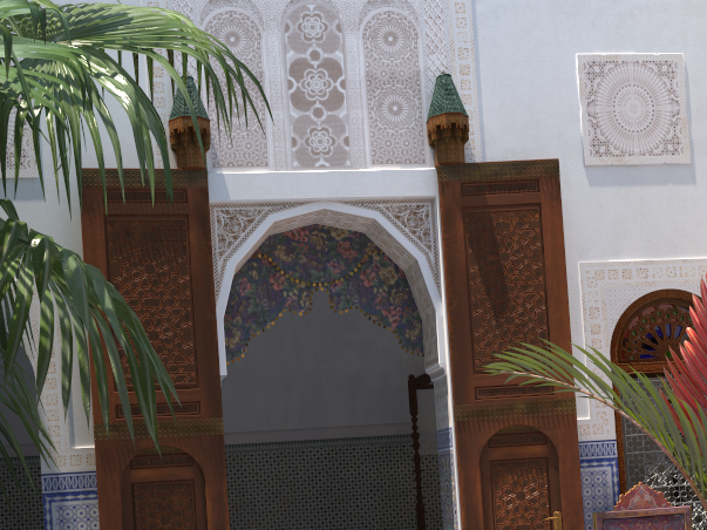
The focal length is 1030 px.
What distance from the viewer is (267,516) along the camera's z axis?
7269 mm

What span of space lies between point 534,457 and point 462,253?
101 cm

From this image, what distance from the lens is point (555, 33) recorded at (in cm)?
536

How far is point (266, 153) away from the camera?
16.3 ft

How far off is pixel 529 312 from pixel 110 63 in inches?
91.2

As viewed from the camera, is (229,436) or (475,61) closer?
(475,61)

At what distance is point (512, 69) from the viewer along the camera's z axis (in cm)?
528

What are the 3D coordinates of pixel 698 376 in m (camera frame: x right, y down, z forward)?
(1.39, 0.45, 4.20)

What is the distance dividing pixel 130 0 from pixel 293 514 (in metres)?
3.82

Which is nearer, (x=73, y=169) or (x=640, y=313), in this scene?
(x=73, y=169)

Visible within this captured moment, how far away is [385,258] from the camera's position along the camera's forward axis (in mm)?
5252

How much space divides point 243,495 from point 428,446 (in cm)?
140

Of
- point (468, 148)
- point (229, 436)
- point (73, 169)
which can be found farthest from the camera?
point (229, 436)

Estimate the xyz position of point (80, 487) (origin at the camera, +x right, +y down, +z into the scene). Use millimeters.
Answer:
(-1221, 978, 4456)

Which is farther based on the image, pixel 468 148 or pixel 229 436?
pixel 229 436

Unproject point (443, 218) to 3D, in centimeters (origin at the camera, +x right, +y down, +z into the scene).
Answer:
(42, -21, 496)

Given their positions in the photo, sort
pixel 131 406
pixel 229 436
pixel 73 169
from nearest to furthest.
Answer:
pixel 131 406 → pixel 73 169 → pixel 229 436

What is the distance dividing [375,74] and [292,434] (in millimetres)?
3166

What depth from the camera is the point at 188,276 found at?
468cm

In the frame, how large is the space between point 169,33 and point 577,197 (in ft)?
7.71

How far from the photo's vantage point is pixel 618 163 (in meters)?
5.26

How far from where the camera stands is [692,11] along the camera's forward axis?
5519mm

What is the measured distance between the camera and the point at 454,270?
492 cm
